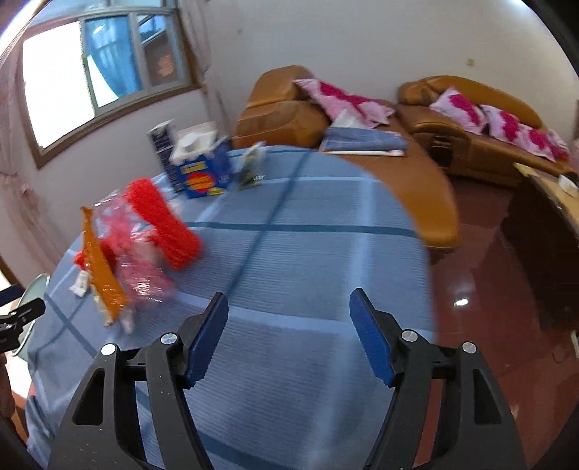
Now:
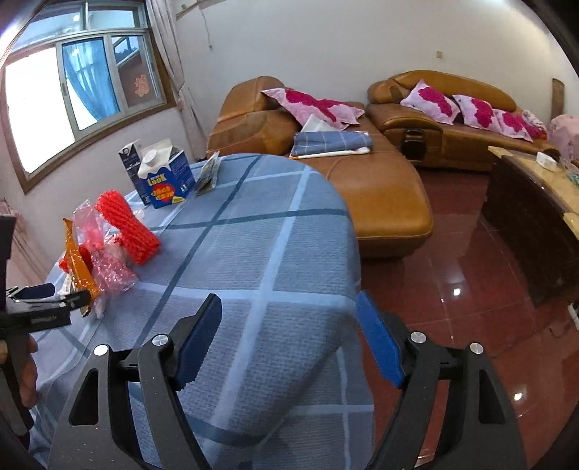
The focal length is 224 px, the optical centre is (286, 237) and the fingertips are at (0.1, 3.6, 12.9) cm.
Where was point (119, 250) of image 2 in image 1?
[152, 252]
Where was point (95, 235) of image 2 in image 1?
[123, 233]
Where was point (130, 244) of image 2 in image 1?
[166, 245]
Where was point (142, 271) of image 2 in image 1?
[183, 279]
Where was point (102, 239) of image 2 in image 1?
[131, 237]
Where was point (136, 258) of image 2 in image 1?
[173, 262]
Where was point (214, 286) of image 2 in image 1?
[283, 311]
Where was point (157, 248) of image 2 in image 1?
[199, 251]
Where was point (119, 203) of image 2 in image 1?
[153, 194]
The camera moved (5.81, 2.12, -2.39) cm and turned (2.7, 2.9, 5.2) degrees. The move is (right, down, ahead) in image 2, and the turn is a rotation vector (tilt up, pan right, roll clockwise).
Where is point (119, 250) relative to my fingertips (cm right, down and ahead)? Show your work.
In image 1: (152, 252)
Lens distortion: large, but it mostly cancels out here
With the camera's turn undone = (152, 252) rotated by (-2.7, -2.9, -5.2) degrees = (138, 276)
Parallax in y = 276 − 250 = 26 px
Pixels from centre = 276 − 237 = 39 px
Depth = (focal length × move down − pixels from centre × move ahead) ÷ parallax = (224 × 2.12 − 39 × (-2.39)) ÷ 26 = (474.88 − (-93.21)) ÷ 26 = 568.09 ÷ 26 = 21.8 cm
Right of the camera ≈ -20.5 cm
Down from the camera ≈ 1.7 cm
From the fingertips = (right, down, depth) − fingertips = (-20.5, 1.7, 21.8) − (0.1, 3.6, 12.9) = (-20.6, -1.9, 8.9) cm
Would the fingertips close on that exact spot? no
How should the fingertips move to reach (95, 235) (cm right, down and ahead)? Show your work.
In image 1: (123, 233)
Lens distortion: too large to triangulate
Depth by eye ≈ 19.3 cm
Right of the camera ≈ -22.6 cm
Down from the camera ≈ -0.2 cm
From the fingertips = (right, down, depth) − fingertips = (-22.6, -0.2, 19.3) − (0.1, 3.6, 12.9) = (-22.7, -3.8, 6.4) cm
Would the fingertips close on that exact spot? no
